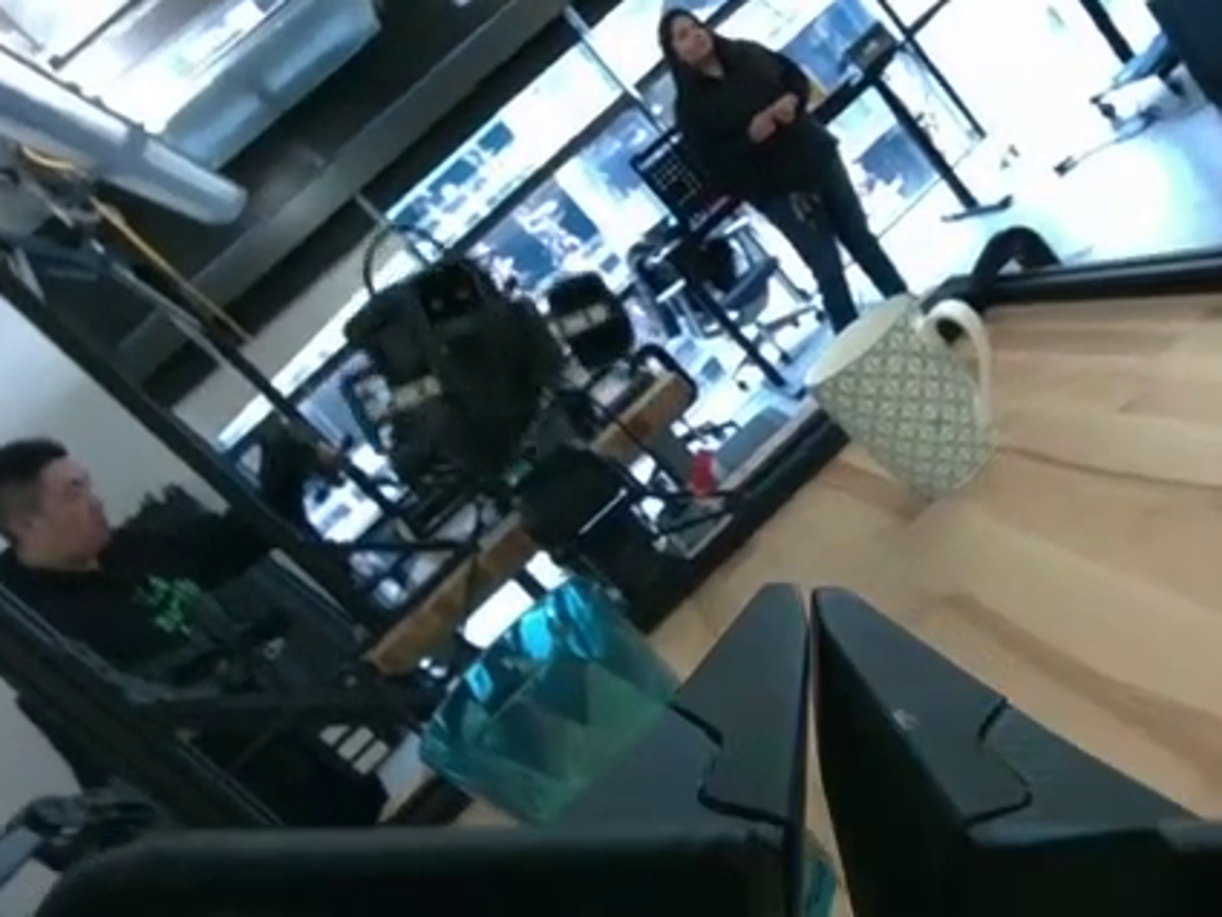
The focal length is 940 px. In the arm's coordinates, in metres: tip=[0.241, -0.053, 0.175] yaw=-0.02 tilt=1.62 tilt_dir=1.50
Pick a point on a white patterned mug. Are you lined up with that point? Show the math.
White patterned mug: at (894, 384)
Going straight down, the gripper lands: below the picture
Offset right in the picture ~ 0.021 m
Offset up in the picture ~ 0.438 m
Picture right, in the arm's axes = (cos(yaw), sin(yaw)) = (cos(-0.02), sin(-0.02)) = (1.000, -0.020)
Picture up, in the arm's axes = (-sin(yaw), cos(yaw)) = (0.020, 1.000)
Move = offset right * picture right + offset up * picture up = 0.021 * (1.000, -0.020) + 0.438 * (0.020, 1.000) = (0.030, 0.438) m
New position = tip + move = (0.241, -0.053) + (0.030, 0.438) = (0.271, 0.385) m
Length of the move = sqrt(0.030**2 + 0.438**2) = 0.439 m
Lined up (within 0.02 m)? 0.439 >= 0.02, so no
